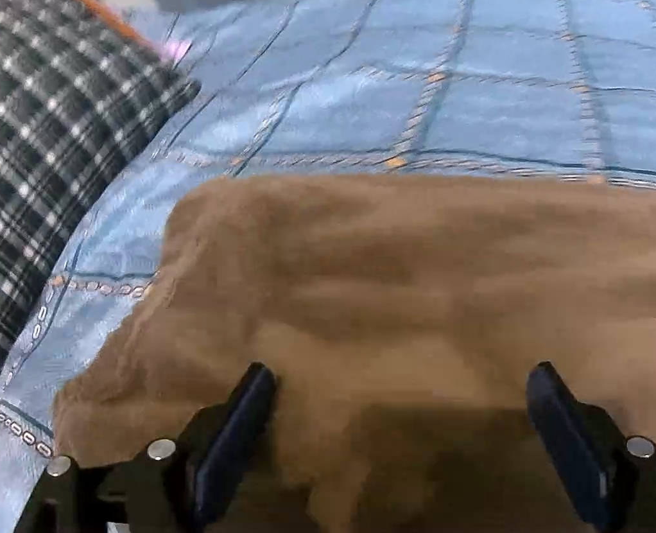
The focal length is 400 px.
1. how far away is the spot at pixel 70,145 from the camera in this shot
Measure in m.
The spot at pixel 70,145 sits about 0.31 m away.
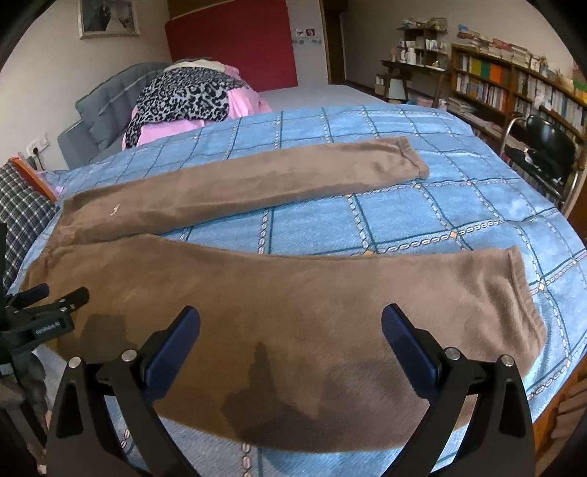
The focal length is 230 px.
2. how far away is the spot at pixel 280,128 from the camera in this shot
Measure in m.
The spot at pixel 280,128 sits about 0.57 m away.
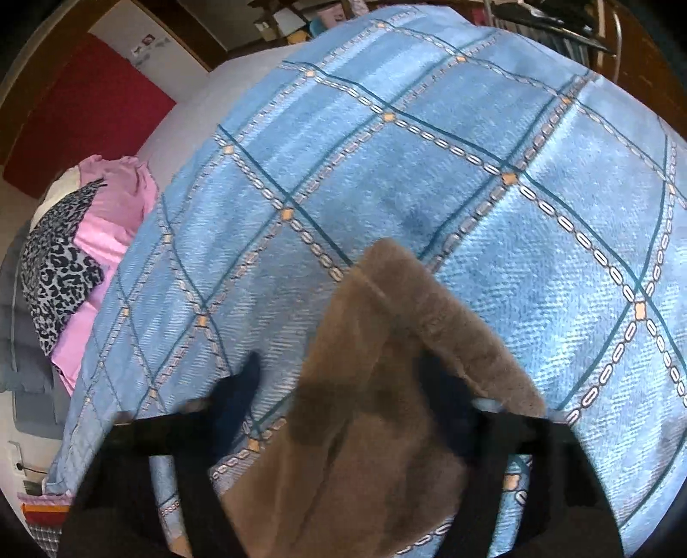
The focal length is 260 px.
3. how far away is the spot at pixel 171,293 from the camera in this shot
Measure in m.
The spot at pixel 171,293 sits about 0.24 m away.
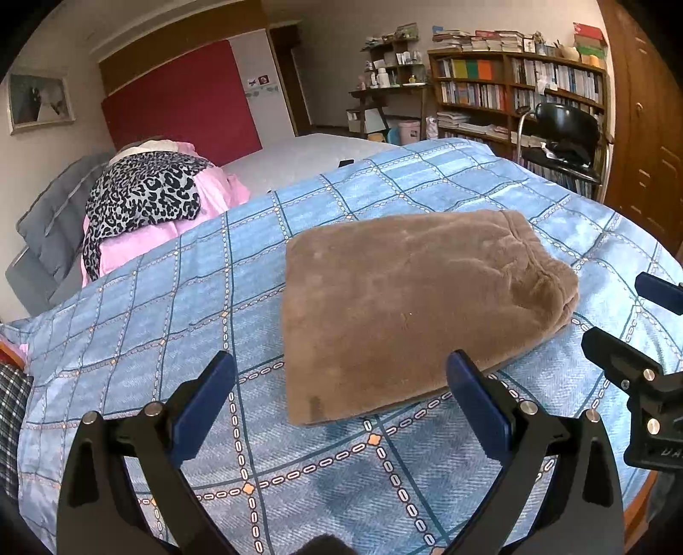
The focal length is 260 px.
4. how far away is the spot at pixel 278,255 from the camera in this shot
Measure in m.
The spot at pixel 278,255 sits about 0.46 m away.
